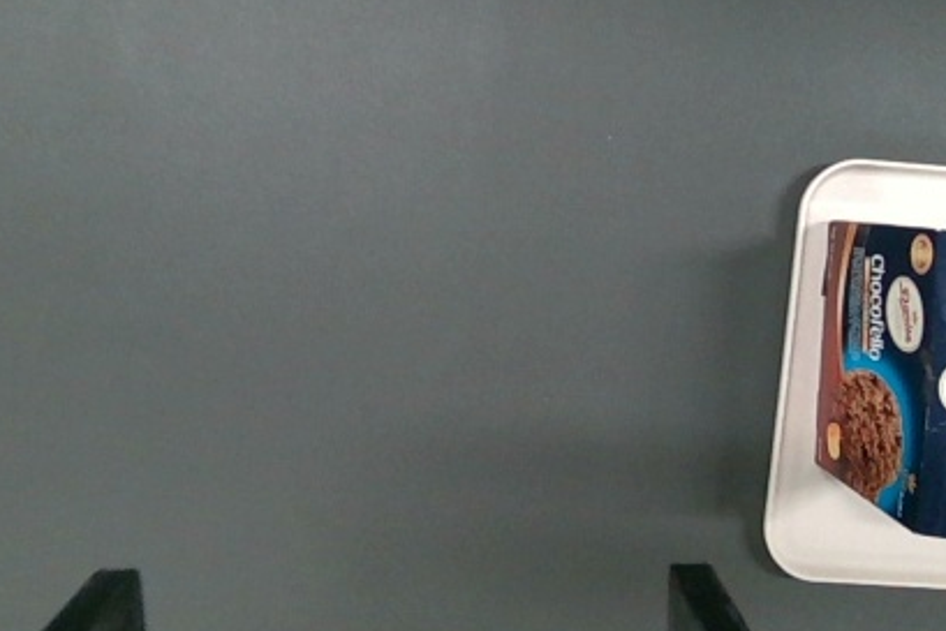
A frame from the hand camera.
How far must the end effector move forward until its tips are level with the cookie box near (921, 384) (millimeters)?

247 millimeters

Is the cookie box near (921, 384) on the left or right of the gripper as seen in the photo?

Right

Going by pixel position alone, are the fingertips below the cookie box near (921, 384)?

Yes

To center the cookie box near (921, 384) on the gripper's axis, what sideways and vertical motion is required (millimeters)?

Right: 226 millimeters, down: 38 millimeters

